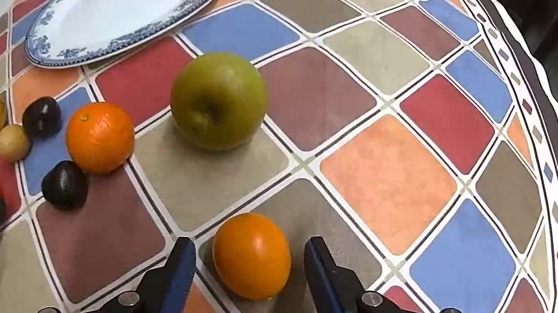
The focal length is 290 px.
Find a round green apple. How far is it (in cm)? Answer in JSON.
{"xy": [217, 96], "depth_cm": 12.4}
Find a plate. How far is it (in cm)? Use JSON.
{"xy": [82, 24], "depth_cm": 22.1}
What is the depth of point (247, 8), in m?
0.22
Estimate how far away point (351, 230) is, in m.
0.14
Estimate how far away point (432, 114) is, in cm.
17.0
